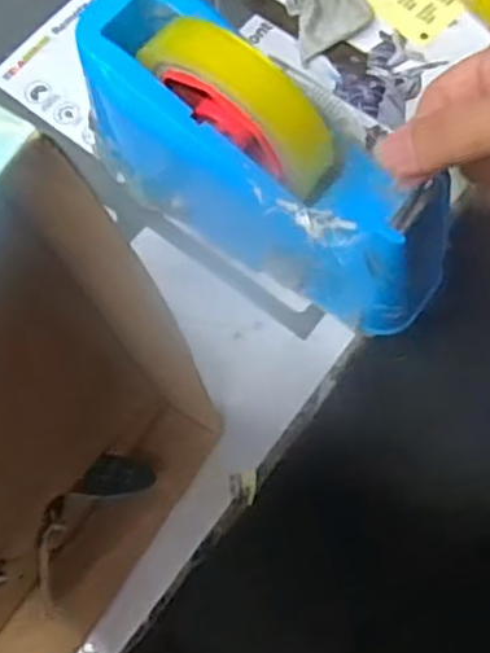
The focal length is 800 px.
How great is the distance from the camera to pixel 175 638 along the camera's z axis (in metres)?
0.605

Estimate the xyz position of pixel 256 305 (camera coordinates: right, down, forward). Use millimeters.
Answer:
(6, -12, 419)

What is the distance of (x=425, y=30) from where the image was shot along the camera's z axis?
47.3 centimetres

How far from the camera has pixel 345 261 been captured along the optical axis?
1.225ft

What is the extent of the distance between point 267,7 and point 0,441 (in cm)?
32.5

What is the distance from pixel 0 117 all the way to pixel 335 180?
22.8 centimetres

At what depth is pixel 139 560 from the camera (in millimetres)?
395

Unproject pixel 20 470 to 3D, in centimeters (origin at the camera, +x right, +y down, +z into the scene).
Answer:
(-8.0, 5.0, 30.2)

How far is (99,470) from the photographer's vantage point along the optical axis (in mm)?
372

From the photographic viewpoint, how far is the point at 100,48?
35.6 cm

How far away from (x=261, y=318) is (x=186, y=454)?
7.6 cm

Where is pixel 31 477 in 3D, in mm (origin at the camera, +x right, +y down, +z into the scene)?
(-80, 55, 315)

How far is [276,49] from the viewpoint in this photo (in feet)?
1.546

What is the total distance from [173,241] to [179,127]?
0.081 metres

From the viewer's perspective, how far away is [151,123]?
14.68 inches

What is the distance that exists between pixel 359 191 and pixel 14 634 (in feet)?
0.822

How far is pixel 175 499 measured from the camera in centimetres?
39.9

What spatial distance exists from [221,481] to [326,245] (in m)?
0.125
